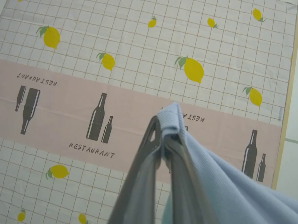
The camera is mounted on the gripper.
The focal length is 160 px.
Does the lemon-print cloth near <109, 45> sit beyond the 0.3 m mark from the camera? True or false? True
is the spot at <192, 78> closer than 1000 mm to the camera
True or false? True
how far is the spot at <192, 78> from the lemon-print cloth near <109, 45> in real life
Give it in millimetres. 318 mm
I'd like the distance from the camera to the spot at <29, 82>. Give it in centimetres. 59.1 cm
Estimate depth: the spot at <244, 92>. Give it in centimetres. 56.4 cm
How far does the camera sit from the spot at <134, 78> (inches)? 22.9 in
